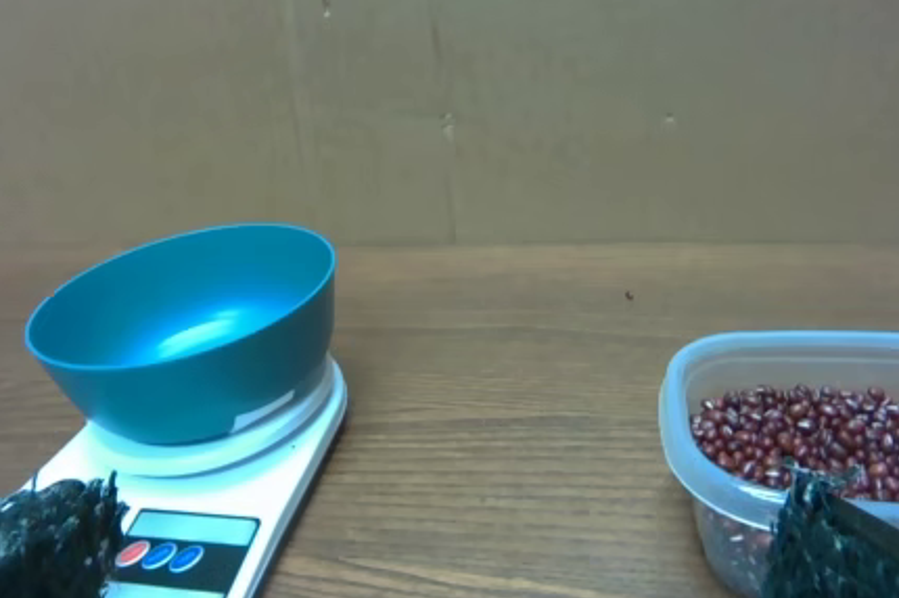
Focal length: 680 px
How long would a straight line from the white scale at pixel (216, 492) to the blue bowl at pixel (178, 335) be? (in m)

0.14

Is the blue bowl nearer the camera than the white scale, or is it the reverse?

white scale

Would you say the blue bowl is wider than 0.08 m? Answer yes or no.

yes

